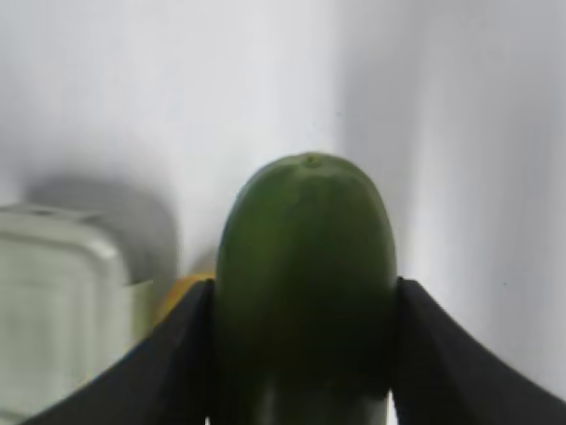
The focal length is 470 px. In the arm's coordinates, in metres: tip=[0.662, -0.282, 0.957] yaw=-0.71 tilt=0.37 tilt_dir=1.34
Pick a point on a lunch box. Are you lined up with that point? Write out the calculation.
Lunch box: pixel (57, 307)
Where the gripper would land: (304, 311)
Offset right in the image: about -0.139 m
Offset up in the image: about -0.033 m
Image right, in the arm's axes = (cos(yaw), sin(yaw)) = (cos(-0.71), sin(-0.71)) = (0.758, -0.652)
Image up, in the arm's axes = (-sin(yaw), cos(yaw)) = (0.652, 0.758)
Move = offset right * image right + offset up * image up = -0.139 * (0.758, -0.652) + (-0.033) * (0.652, 0.758) = (-0.127, 0.066) m
New position = tip + move = (0.662, -0.282) + (-0.127, 0.066) = (0.535, -0.216) m
Distance to move = sqrt((-0.127)^2 + 0.066^2) = 0.143 m
Lined up (within 0.02 m)? 0.143 >= 0.02, so no
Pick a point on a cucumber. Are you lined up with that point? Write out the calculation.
Cucumber: pixel (305, 248)
Where the gripper would land: (304, 311)
Offset right in the image: about 0.005 m
Offset up in the image: about 0.022 m
Image right, in the arm's axes = (cos(yaw), sin(yaw)) = (cos(-0.71), sin(-0.71)) = (0.758, -0.652)
Image up, in the arm's axes = (-sin(yaw), cos(yaw)) = (0.652, 0.758)
Move = offset right * image right + offset up * image up = 0.005 * (0.758, -0.652) + 0.022 * (0.652, 0.758) = (0.018, 0.013) m
New position = tip + move = (0.662, -0.282) + (0.018, 0.013) = (0.680, -0.269) m
Distance to move = sqrt(0.018^2 + 0.013^2) = 0.022 m
Lined up (within 0.02 m)? 0.022 >= 0.02, so no
